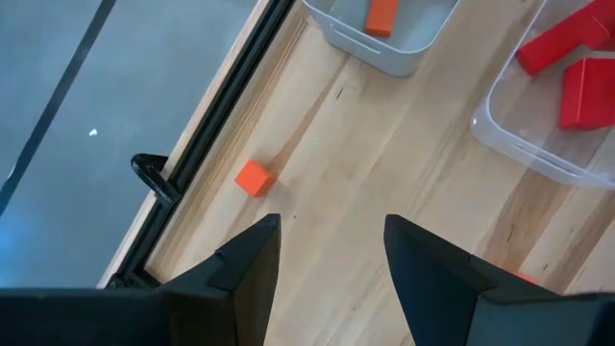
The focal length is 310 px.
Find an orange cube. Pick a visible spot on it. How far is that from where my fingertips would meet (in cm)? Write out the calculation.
Where the fingertips would meet: at (338, 230), depth ≈ 11.0 cm
Orange cube: at (252, 178), depth ≈ 35.1 cm
Forward = object depth − fingertip depth = 35.1 − 11.0 = 24.1 cm
Right of the fingertips ≈ -7.5 cm
Down from the fingertips ≈ -1.7 cm
Straight-line distance = √(forward² + right² + down²) = √(24.1² + (-7.5)² + (-1.7)²) = 25.3 cm
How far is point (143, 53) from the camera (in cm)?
144.8
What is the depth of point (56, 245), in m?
1.496
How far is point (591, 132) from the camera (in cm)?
30.8
